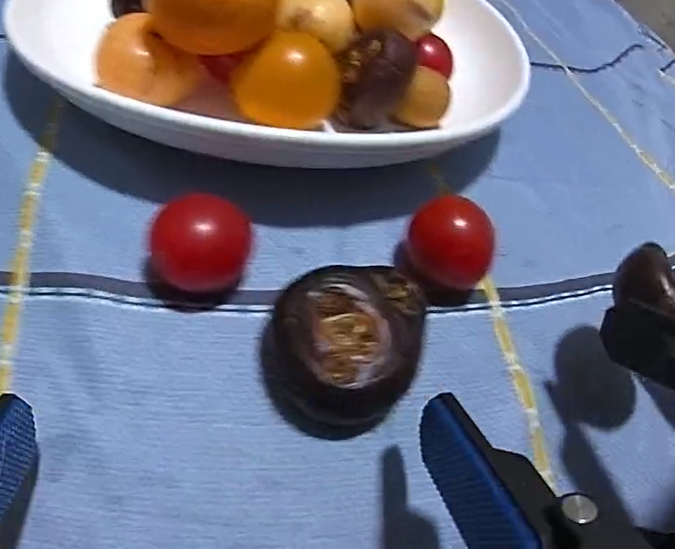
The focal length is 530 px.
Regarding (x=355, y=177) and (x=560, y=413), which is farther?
(x=355, y=177)

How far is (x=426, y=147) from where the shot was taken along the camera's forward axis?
17.1cm

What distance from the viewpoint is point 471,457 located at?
9.4 centimetres

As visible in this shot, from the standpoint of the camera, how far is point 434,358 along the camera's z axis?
160mm

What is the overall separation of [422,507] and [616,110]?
0.956 ft

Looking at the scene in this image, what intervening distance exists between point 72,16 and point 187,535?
241mm

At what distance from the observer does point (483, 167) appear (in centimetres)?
22.6

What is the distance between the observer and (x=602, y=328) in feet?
0.459

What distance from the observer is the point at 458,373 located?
0.159 metres

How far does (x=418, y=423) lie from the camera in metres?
0.145

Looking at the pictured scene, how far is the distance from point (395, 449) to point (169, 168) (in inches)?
4.85

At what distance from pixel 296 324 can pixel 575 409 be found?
0.338 ft

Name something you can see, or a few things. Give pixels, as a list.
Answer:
- white oval dish (490, 101)

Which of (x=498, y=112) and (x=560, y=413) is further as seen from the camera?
(x=498, y=112)

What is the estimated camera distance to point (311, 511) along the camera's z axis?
123 mm

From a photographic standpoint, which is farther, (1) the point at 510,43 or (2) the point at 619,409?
(1) the point at 510,43

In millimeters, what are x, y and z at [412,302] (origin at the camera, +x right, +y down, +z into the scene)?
(21, 8, 143)

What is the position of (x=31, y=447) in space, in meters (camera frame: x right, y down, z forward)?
(-0.069, 0.041, 0.102)
